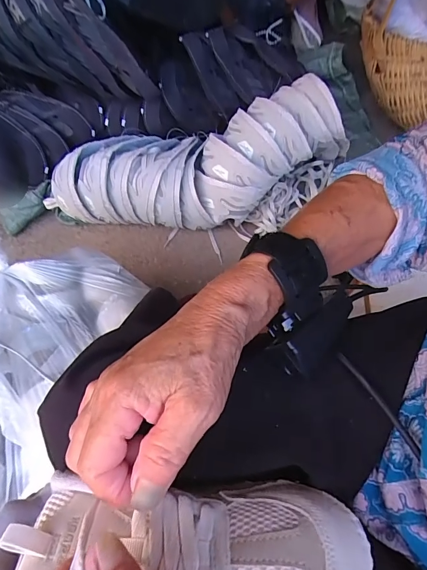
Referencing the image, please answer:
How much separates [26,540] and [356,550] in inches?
6.78

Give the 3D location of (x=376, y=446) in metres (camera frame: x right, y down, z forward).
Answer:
(0.109, 0.108, 0.246)

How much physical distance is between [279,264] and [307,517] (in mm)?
141

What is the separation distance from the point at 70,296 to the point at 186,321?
0.945 feet

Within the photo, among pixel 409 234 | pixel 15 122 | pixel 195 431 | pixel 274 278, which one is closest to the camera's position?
pixel 195 431

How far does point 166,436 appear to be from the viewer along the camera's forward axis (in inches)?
7.02

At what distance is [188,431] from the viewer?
179 millimetres

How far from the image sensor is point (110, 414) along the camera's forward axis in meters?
0.18

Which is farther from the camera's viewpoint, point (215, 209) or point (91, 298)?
point (215, 209)

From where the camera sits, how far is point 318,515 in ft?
0.65

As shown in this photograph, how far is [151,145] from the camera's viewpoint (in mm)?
654

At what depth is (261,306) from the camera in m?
0.22

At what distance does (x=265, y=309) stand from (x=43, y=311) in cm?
32.7

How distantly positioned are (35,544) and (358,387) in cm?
21.3

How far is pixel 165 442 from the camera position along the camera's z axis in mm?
177

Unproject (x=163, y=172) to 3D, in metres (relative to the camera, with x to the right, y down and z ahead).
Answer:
(-0.083, -0.186, 0.607)

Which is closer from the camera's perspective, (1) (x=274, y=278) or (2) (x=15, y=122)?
(1) (x=274, y=278)

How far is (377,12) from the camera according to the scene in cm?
73.3

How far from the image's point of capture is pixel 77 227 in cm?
70.8

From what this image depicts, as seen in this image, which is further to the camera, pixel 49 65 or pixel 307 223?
pixel 49 65

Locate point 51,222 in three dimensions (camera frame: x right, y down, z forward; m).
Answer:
(-0.313, -0.121, 0.709)

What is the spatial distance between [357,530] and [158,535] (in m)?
0.11

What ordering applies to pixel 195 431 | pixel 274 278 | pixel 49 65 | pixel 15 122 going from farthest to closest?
pixel 15 122 → pixel 49 65 → pixel 274 278 → pixel 195 431
